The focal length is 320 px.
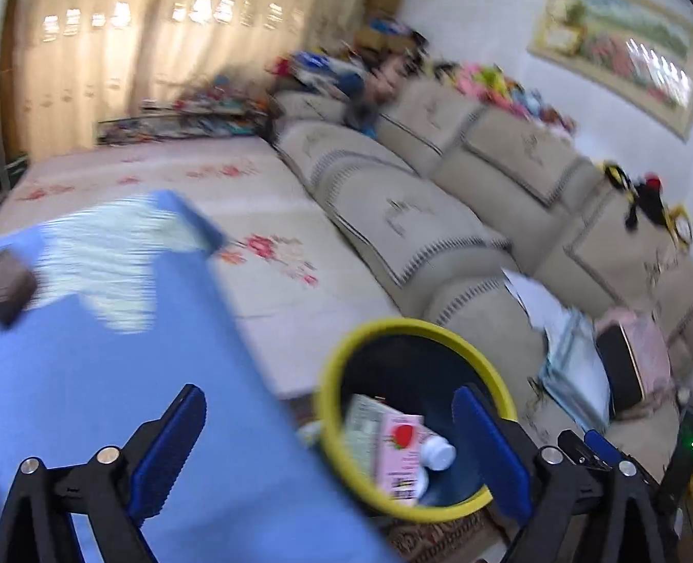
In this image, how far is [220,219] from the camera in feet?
4.143

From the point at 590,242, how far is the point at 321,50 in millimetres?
2494

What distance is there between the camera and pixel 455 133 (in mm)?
1535

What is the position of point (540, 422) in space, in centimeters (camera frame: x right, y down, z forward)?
(49.3, 33.8, 62.5)

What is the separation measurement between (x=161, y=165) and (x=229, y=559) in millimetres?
1928

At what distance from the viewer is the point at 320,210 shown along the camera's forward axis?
1.532 metres

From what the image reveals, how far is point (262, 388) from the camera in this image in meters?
0.214

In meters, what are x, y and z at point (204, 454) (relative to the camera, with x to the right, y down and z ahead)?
(-0.089, 0.108, 0.164)

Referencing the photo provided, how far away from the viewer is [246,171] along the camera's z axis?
1.671 m

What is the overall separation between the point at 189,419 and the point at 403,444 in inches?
12.52

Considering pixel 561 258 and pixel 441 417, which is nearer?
pixel 441 417

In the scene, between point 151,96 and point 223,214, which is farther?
point 151,96

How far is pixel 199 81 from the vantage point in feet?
6.567

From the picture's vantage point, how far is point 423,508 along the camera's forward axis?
0.212m

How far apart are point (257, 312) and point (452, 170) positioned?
121.6 cm

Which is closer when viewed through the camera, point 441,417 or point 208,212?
point 441,417

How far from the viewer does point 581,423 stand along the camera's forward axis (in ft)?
1.914

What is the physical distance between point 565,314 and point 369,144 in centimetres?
134.5

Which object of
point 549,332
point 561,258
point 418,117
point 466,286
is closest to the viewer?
point 549,332

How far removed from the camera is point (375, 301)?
3.705 ft

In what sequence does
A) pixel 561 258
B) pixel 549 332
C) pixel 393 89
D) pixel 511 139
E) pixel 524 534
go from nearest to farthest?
1. pixel 524 534
2. pixel 549 332
3. pixel 561 258
4. pixel 511 139
5. pixel 393 89

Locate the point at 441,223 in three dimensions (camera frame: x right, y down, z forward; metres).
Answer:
(0.339, -0.208, 1.079)

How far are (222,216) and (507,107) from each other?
5.115ft
